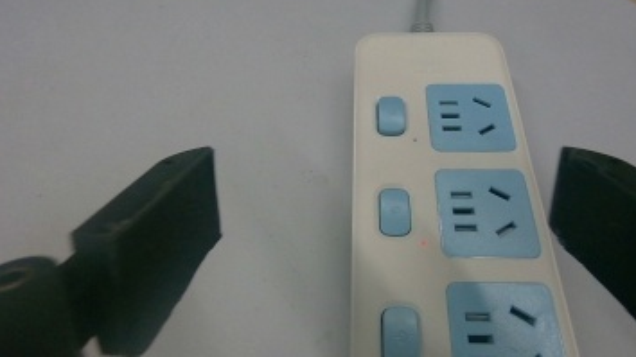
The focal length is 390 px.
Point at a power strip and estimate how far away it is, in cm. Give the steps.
Location: (444, 196)
Edge pixels: (354, 195), (538, 195)
Apparent span = 538 − 354 = 184 px
Real span ≈ 6.8 cm
Depth = focal length × real span / apparent span = 390 × 6.8 / 184 = 14.4 cm
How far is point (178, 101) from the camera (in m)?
0.210
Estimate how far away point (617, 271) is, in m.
0.075
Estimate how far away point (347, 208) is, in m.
0.175
